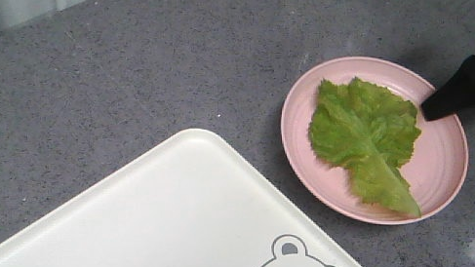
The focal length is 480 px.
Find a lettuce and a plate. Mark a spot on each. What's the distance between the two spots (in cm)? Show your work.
Lettuce: pixel (364, 133), depth ≈ 50.7 cm
Plate: pixel (435, 171), depth ≈ 53.4 cm
Gap in the image plane ≈ 9.3 cm
Depth gap = 53.4 - 50.7 = 2.7 cm
Total distance = sqrt(gap in the image plane^2 + depth gap^2) = sqrt(9.3^2 + 2.7^2) = 9.7 cm
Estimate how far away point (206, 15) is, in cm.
61.6
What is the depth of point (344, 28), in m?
0.650
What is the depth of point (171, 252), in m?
0.438
